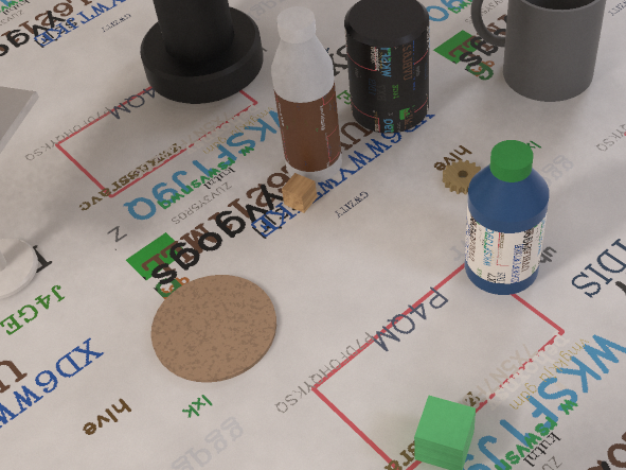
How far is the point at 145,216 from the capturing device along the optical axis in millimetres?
863

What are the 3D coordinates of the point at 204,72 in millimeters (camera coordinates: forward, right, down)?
(928, -104, -156)

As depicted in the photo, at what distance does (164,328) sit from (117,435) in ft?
0.315

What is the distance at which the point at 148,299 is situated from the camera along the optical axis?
0.803m

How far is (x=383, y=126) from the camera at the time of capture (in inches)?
35.08

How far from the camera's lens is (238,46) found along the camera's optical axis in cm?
94.9

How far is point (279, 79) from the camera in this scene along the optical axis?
788mm

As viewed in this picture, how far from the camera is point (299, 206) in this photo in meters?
0.845

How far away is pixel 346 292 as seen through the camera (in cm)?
79.0

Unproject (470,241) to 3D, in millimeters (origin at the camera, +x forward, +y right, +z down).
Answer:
(751, 123, 5)

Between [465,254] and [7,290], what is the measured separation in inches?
15.05

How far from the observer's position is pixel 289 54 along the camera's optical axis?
772 millimetres

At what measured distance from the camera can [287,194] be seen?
33.16 inches

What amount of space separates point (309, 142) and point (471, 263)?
0.176 metres

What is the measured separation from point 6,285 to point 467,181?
1.327 feet

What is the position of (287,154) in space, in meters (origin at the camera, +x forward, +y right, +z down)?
(0.857, -0.023, -0.071)
